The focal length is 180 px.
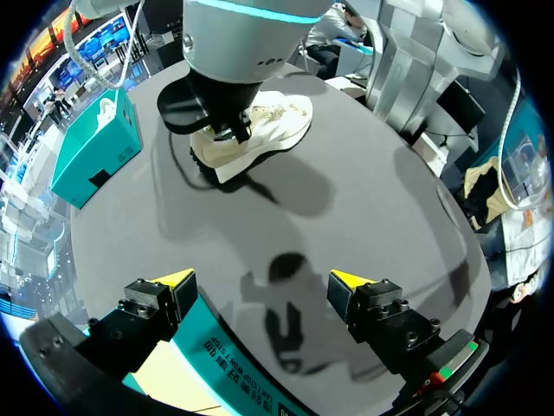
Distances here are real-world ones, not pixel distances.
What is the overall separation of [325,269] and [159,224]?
1.054 feet

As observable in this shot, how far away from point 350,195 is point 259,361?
0.34 meters

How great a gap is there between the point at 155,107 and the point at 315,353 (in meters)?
0.80

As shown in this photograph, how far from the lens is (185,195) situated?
0.34m

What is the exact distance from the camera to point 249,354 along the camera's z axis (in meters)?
0.23

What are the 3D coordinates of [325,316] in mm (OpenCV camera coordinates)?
(87, 176, 250)

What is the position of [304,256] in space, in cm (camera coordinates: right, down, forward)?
(5.4, 7.9, 29.0)

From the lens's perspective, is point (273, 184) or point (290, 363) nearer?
point (290, 363)

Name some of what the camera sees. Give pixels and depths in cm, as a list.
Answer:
- shoe (274, 120): 30.7 cm

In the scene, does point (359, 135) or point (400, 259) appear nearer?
point (400, 259)

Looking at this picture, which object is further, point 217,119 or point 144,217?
point 144,217

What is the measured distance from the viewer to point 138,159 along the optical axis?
0.39 metres

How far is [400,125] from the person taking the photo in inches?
24.80

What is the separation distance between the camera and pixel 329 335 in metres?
0.23

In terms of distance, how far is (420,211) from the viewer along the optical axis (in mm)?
311

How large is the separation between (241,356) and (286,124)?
416mm

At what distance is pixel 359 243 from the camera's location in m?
0.29

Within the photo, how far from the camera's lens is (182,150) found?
0.39 metres
